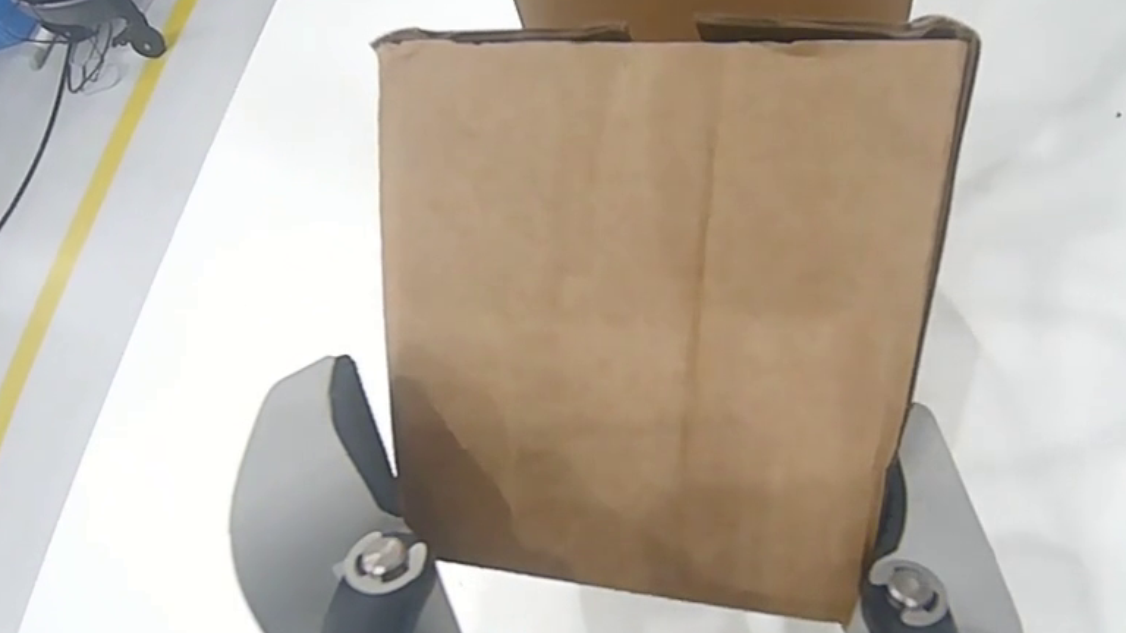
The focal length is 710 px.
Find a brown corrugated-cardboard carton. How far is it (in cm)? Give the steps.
Position in the image: (661, 265)
Edges: (380, 123), (961, 123)
Size in the image = 961 - 380 = 581 px
True size ≈ 8.3 cm
Depth = focal length * true size / size in the image = 710 * 8.3 / 581 = 10.1 cm
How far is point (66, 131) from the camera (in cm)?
174.1
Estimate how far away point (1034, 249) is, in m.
0.19
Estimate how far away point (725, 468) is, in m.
0.11
